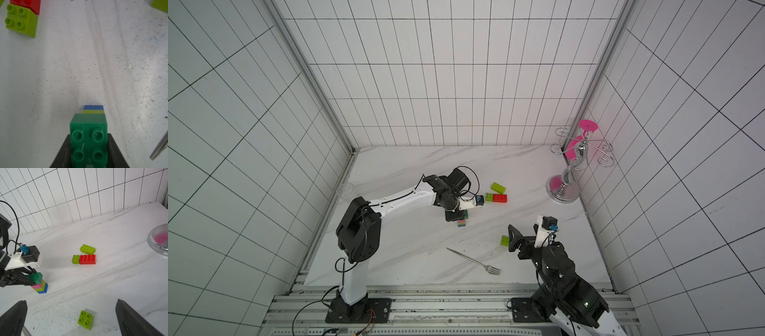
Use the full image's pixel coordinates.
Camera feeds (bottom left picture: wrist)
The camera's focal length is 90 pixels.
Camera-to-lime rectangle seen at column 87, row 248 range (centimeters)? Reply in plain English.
41.5 cm, roughly.

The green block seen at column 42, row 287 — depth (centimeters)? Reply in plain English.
Somewhere near 33.9 cm.

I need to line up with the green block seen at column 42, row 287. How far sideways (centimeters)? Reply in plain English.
About 10.7 cm left, I think.

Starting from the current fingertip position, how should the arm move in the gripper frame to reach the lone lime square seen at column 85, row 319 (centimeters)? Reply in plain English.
Looks like 3.7 cm right, 16.9 cm down and 8.3 cm forward.

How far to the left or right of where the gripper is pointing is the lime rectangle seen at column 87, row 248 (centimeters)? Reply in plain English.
Probably 7.1 cm right.

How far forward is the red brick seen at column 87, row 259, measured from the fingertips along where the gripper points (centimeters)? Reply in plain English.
Around 25.8 cm forward.

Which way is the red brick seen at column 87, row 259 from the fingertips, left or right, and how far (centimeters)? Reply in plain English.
Around 6.4 cm right.

